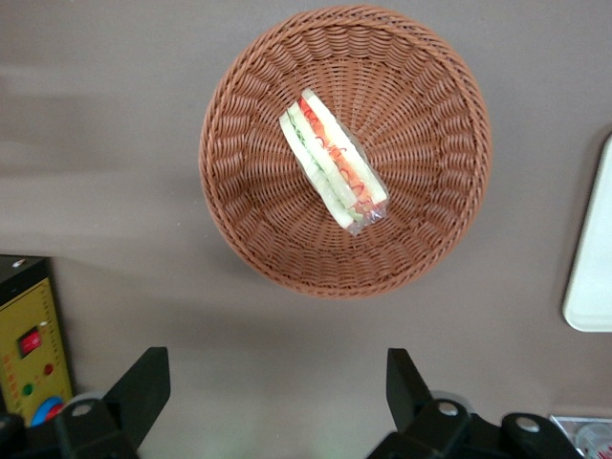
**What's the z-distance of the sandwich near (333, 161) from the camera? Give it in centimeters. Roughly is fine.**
33

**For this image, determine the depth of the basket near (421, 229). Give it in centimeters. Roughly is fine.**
42

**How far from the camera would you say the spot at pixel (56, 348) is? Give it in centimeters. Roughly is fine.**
49

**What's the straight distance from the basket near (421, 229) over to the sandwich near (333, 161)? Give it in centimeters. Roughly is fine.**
15

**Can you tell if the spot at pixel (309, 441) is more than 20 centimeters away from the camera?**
Yes.

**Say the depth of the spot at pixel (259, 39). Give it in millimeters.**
335

